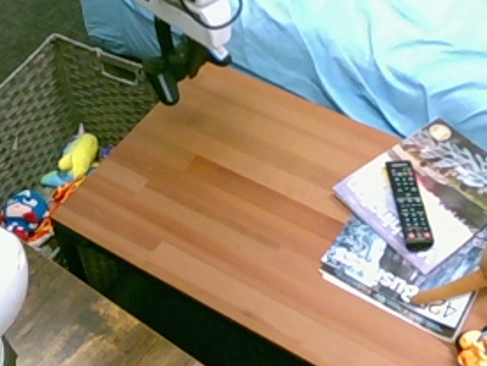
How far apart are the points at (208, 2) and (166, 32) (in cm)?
15.7
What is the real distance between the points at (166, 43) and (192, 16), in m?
0.125
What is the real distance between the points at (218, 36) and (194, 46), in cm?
7.4
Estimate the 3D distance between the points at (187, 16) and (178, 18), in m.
0.025
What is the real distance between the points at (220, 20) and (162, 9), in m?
0.117
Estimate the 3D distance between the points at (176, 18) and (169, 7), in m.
0.020
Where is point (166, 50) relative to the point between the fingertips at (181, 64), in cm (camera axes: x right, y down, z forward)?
-2.6, -2.3, -0.7
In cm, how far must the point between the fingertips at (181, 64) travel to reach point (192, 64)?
4.5
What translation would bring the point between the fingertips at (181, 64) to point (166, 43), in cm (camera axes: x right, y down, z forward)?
-2.5, -3.4, -1.7
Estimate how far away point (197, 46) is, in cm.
116.2
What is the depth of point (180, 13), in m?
1.115
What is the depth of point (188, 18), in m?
1.105
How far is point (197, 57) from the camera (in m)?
1.182
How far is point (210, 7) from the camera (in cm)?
106.0
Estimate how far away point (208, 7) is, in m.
1.058
